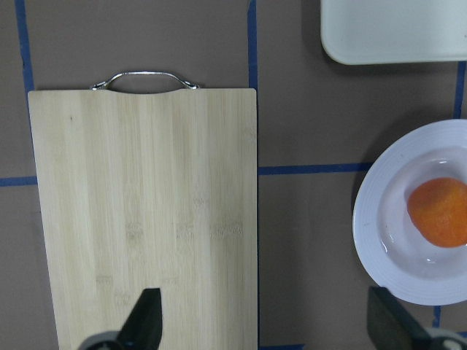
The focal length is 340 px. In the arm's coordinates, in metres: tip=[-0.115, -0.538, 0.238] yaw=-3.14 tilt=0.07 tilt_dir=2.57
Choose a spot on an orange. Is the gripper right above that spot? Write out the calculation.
Orange: pixel (436, 204)
Spot straight below the gripper: (235, 196)
Gap right in the picture ~ 0.214 m
Gap up in the picture ~ -0.008 m
Picture right, in the arm's axes = (cos(yaw), sin(yaw)) = (cos(-3.14), sin(-3.14)) = (-1.000, -0.002)
Picture up, in the arm's axes = (-sin(yaw), cos(yaw)) = (0.002, -1.000)
Move = gap right * picture right + gap up * picture up = 0.214 * (-1.000, -0.002) + (-0.008) * (0.002, -1.000) = (-0.214, 0.008) m
New position = tip + move = (-0.115, -0.538) + (-0.214, 0.008) = (-0.329, -0.530) m
Length of the move = sqrt((-0.214)**2 + 0.008**2) = 0.214 m
Lined up (within 0.02 m)? 0.214 >= 0.02, so no
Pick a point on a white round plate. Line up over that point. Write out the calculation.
White round plate: pixel (425, 273)
Spot straight below the gripper: (235, 196)
Gap right in the picture ~ 0.228 m
Gap up in the picture ~ -0.102 m
Picture right, in the arm's axes = (cos(yaw), sin(yaw)) = (cos(-3.14), sin(-3.14)) = (-1.000, -0.002)
Picture up, in the arm's axes = (-sin(yaw), cos(yaw)) = (0.002, -1.000)
Move = gap right * picture right + gap up * picture up = 0.228 * (-1.000, -0.002) + (-0.102) * (0.002, -1.000) = (-0.228, 0.102) m
New position = tip + move = (-0.115, -0.538) + (-0.228, 0.102) = (-0.343, -0.436) m
Length of the move = sqrt((-0.228)**2 + 0.102**2) = 0.250 m
Lined up before the move (within 0.02 m)? 0.250 >= 0.02, so no
